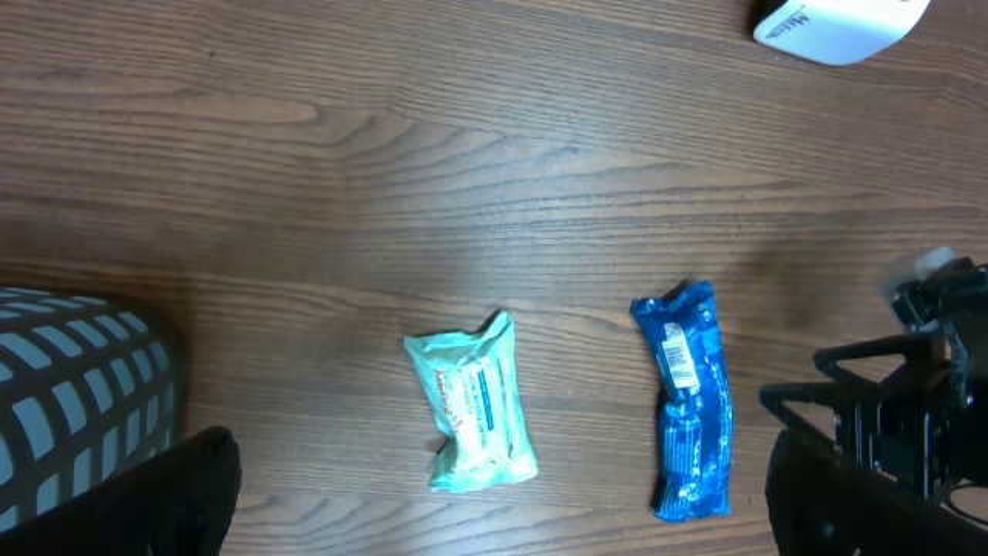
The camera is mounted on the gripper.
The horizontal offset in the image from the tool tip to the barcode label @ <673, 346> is 133 millimeters right.
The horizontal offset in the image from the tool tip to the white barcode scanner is 230 millimeters right.
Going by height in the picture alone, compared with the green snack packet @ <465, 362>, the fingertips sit lower.
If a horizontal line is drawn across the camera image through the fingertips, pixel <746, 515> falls below it.
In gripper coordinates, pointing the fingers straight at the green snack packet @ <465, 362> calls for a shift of 22 millimeters left and 133 millimeters down.
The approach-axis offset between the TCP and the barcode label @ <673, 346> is 245 millimeters.
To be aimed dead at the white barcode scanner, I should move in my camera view up.
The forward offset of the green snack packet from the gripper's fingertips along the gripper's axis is 218 millimeters.
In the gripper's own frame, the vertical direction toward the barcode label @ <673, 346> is down.
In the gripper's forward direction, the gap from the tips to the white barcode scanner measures 311 millimeters.
